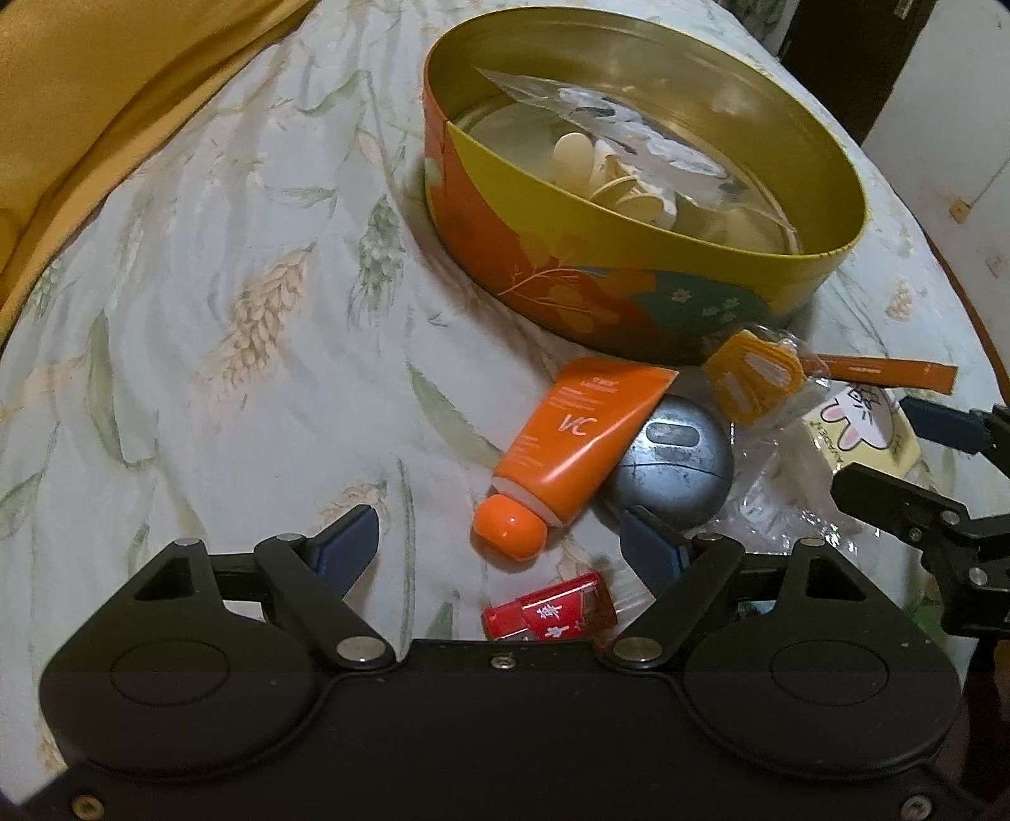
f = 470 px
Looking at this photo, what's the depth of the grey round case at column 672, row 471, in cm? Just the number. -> 18.8
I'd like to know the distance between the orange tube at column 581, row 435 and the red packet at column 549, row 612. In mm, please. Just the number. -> 71
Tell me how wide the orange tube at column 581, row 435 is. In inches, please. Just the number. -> 1.5
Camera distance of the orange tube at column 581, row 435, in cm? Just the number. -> 18.4
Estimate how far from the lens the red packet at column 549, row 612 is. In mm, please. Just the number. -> 167
